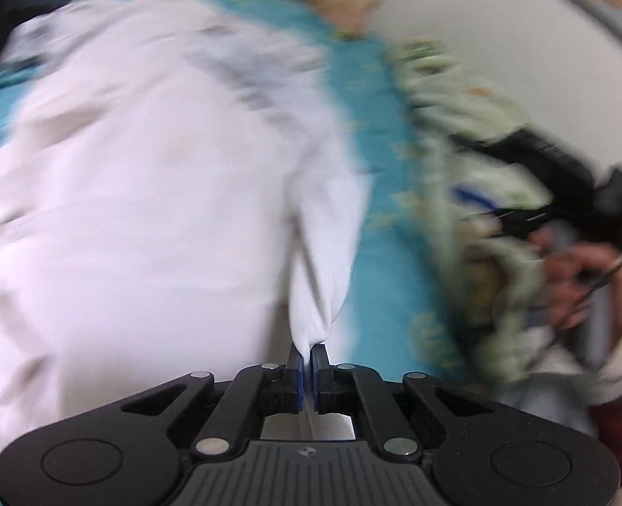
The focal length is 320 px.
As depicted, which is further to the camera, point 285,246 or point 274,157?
point 274,157

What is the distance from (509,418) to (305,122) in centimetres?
33.5

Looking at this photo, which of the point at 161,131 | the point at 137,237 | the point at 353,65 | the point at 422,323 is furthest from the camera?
the point at 353,65

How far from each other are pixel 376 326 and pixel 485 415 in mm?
233

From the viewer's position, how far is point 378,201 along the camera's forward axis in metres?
0.38

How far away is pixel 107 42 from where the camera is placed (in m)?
0.24

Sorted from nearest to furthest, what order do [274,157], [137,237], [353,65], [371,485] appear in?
1. [371,485]
2. [137,237]
3. [274,157]
4. [353,65]

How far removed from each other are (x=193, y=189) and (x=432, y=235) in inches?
12.76

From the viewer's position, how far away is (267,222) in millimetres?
249

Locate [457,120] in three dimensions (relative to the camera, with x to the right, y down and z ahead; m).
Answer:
(0.287, -0.266, 0.547)

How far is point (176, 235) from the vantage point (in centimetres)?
20.5

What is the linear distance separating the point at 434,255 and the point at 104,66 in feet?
1.44

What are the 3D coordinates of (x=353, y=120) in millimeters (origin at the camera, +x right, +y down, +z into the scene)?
(66, -204, 464)

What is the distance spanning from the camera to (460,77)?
619 mm

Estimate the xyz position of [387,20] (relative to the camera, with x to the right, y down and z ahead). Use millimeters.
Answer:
(341, -1054, 1134)

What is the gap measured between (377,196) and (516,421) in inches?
13.53

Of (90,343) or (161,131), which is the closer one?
(90,343)

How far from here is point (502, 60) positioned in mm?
814

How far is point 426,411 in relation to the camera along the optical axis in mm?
73

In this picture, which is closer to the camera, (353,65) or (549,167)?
(549,167)

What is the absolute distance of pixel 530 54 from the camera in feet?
2.37

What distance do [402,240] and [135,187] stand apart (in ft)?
0.96

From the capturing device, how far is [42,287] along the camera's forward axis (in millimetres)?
140
